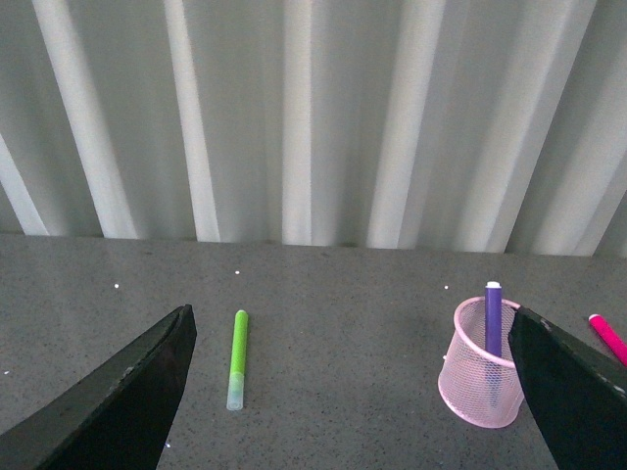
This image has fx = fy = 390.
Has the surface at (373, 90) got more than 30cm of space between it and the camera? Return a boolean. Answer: True
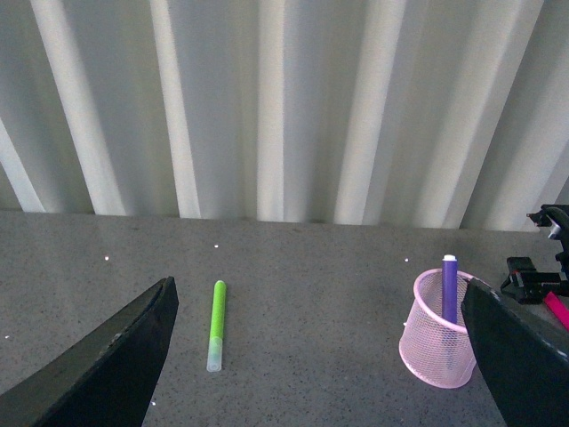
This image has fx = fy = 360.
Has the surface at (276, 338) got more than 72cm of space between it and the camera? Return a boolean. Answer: False
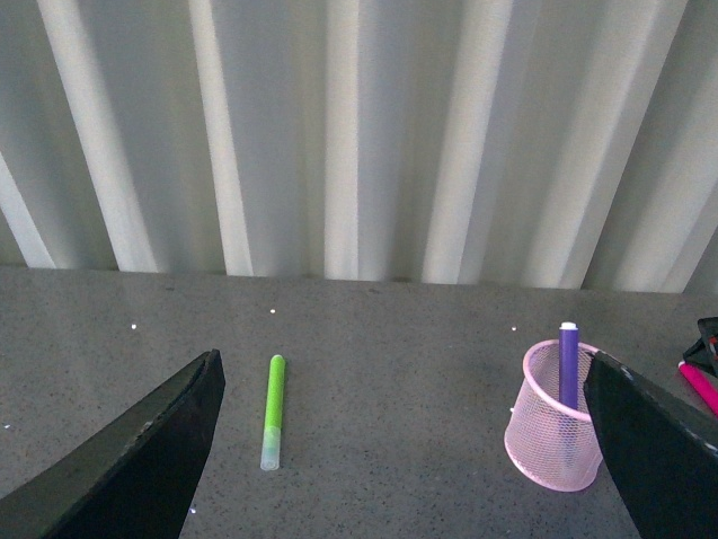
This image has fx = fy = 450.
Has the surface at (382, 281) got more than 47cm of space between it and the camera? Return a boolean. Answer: True
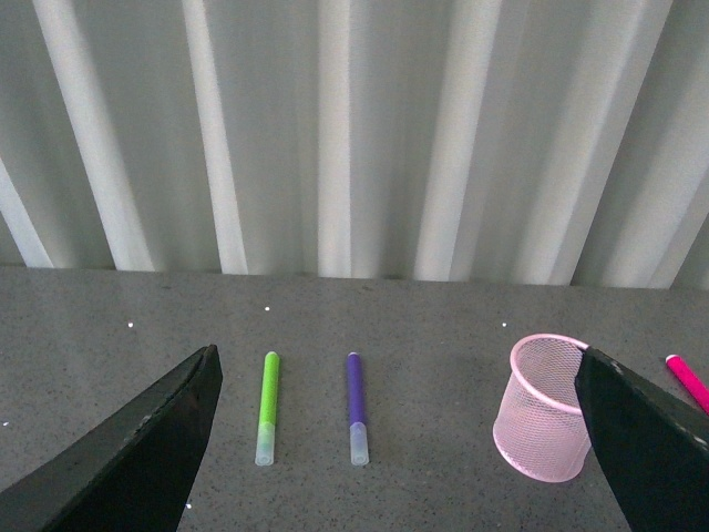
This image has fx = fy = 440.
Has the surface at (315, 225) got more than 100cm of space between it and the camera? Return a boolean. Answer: False
